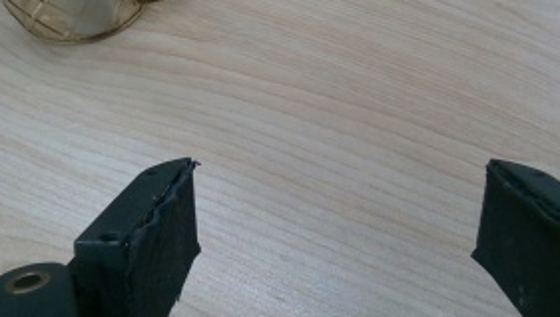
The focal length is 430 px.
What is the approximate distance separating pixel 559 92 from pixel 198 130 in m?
0.167

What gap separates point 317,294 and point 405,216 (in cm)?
4.6

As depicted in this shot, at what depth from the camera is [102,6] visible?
209mm

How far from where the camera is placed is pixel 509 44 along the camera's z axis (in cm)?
21.3

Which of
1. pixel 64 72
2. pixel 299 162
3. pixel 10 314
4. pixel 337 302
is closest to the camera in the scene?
pixel 10 314

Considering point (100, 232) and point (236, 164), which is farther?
point (236, 164)

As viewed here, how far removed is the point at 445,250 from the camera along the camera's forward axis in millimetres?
159

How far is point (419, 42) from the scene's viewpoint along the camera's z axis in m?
0.215

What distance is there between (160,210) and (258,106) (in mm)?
124

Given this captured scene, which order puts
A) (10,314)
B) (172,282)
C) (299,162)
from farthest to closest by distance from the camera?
(299,162) → (172,282) → (10,314)

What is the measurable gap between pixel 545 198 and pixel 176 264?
2.79 inches

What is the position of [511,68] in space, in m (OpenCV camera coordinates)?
(0.112, -0.044, 0.205)

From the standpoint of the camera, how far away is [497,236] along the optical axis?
0.292ft

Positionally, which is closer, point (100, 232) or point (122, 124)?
point (100, 232)

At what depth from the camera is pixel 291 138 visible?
18.7cm

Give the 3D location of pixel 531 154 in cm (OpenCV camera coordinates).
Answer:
(10.7, -0.2, 17.9)

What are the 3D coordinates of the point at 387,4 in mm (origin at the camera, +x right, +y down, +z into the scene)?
(58, -83, 230)

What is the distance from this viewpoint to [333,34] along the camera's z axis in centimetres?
21.9

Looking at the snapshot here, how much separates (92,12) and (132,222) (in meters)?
0.171

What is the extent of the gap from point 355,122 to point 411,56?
0.166ft

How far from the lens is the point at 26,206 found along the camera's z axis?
0.175 meters

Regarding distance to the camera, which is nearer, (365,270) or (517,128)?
(365,270)

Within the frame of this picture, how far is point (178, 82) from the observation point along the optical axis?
0.675ft
